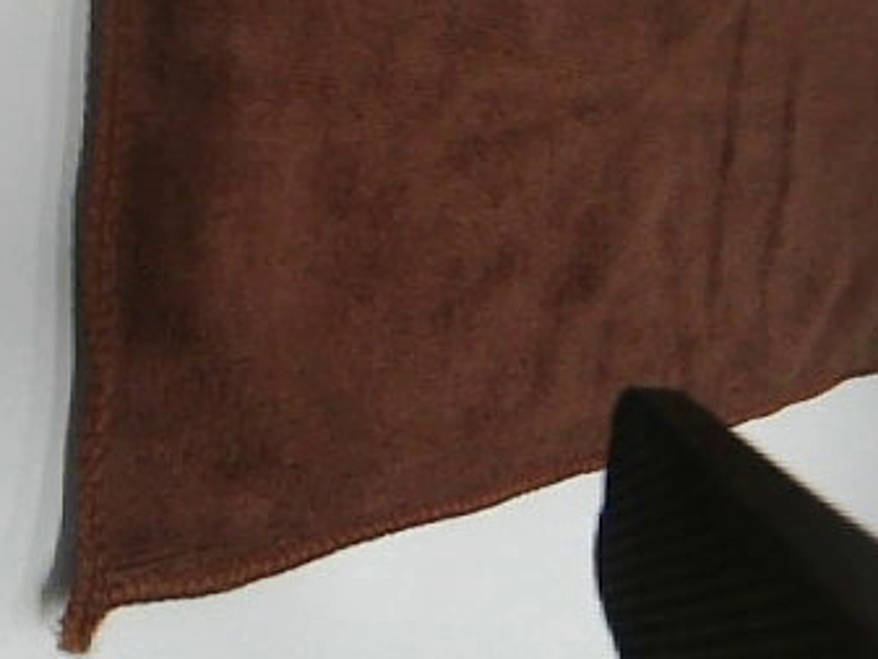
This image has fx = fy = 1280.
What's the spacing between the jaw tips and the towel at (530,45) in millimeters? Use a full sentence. Distance from the claw tips to the towel at (530,45) is estimated at 149 mm.
